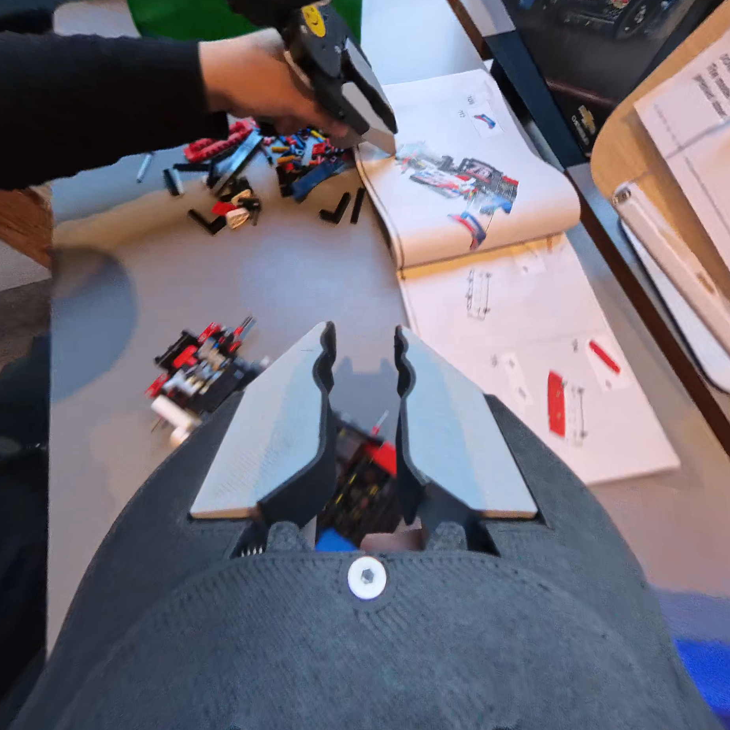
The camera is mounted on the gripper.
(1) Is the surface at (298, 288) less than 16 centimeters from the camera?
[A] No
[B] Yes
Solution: A
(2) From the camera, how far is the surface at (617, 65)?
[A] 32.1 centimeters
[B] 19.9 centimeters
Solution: A
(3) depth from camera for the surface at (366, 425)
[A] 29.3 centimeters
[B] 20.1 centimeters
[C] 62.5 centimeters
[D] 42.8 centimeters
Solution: A
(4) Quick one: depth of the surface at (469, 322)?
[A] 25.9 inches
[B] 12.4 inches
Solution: B
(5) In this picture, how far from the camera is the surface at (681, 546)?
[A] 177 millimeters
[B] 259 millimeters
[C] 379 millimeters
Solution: B
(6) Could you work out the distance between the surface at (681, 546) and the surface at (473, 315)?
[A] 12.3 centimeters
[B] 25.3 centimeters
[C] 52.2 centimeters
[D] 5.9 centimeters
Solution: B
